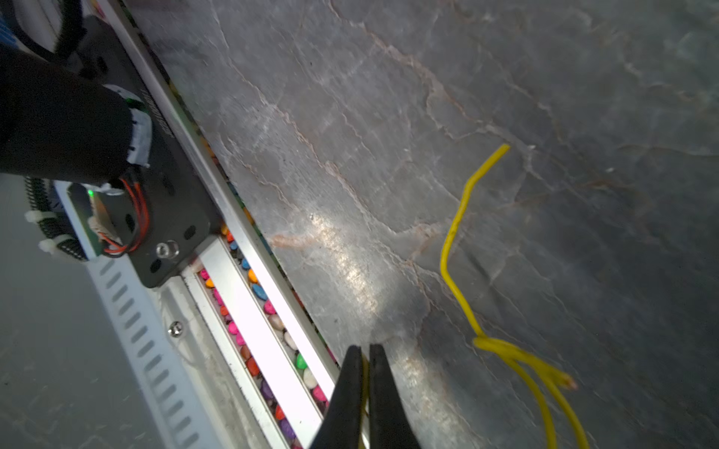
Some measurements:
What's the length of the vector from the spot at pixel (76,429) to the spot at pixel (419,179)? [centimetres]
30.3 centimetres
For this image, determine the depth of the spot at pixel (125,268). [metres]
0.186 metres
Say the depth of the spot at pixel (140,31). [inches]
7.7 inches
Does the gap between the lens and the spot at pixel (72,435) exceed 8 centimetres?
Yes
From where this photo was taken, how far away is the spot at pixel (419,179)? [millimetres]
138 millimetres
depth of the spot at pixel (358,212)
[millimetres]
145 millimetres
